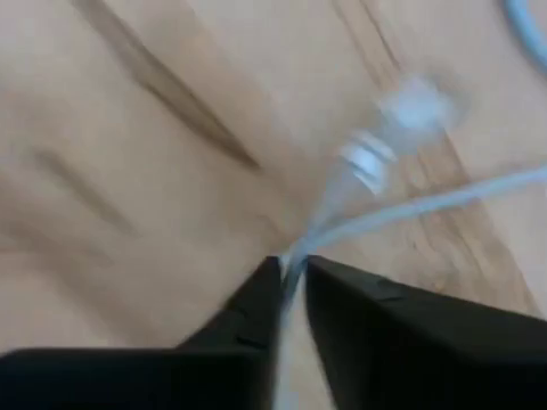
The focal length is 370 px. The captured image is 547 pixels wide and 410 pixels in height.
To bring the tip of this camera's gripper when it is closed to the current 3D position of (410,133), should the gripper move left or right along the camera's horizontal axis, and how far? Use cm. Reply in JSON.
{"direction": "right", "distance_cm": 3.5}

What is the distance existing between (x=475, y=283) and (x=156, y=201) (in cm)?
10.5

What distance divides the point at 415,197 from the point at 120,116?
87 mm

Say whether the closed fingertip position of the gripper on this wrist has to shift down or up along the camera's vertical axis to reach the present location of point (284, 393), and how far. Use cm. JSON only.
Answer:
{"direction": "down", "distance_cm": 4.3}

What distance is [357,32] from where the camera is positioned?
9.9cm

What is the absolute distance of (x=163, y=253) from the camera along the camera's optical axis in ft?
0.336

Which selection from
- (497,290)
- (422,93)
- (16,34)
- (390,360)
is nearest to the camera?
(390,360)

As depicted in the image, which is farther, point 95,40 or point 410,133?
point 410,133

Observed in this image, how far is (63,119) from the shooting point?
0.295ft

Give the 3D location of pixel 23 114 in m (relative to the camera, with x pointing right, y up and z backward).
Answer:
(-0.062, 0.023, -0.088)

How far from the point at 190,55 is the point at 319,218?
2.23 inches

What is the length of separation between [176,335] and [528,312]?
12.0 centimetres

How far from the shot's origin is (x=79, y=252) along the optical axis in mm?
98

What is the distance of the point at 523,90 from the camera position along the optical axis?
111mm

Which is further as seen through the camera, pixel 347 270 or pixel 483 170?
pixel 483 170

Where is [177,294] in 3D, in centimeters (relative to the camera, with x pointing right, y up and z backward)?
(-2.8, -2.6, -10.6)

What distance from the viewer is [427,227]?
116mm

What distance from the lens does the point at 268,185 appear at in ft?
0.340

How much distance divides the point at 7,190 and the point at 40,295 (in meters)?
0.030

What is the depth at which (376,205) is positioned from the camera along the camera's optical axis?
11.2 cm

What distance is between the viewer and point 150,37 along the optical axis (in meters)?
0.089

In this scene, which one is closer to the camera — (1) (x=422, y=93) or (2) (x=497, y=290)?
(1) (x=422, y=93)

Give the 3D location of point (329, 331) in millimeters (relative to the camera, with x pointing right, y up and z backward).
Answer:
(13, -29, -83)

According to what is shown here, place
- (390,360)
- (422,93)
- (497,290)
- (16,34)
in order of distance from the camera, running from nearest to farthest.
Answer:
(390,360) < (16,34) < (422,93) < (497,290)

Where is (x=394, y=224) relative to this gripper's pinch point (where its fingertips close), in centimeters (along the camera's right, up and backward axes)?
(3.2, 1.3, -0.5)

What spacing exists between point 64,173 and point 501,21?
12.6 cm

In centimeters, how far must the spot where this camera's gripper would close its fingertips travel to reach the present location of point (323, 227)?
1.6
